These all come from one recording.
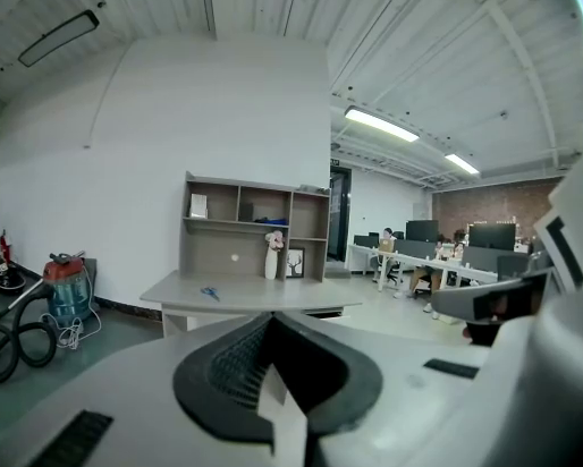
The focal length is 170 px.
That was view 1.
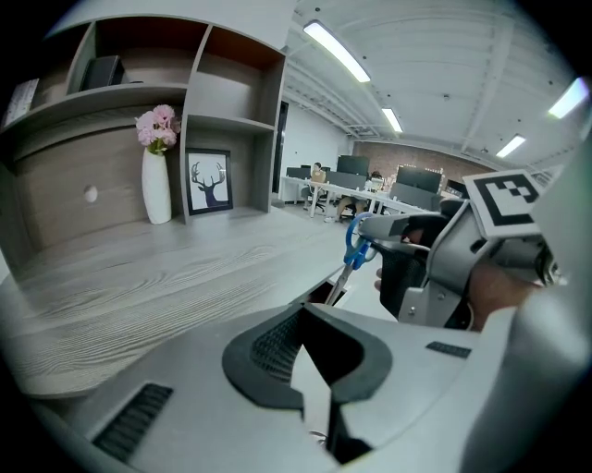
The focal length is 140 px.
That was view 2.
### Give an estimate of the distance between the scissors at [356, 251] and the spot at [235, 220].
~0.33 m

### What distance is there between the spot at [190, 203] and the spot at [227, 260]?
~0.29 m

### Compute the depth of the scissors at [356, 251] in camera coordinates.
~0.17 m

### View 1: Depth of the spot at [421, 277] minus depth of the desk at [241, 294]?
~1.87 m

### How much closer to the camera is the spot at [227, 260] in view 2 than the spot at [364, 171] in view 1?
4.01 m

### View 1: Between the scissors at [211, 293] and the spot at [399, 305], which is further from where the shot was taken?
the spot at [399, 305]

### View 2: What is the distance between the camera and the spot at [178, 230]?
~0.27 m

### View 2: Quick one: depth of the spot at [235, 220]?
~0.37 m

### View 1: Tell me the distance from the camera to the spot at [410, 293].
~2.77 m

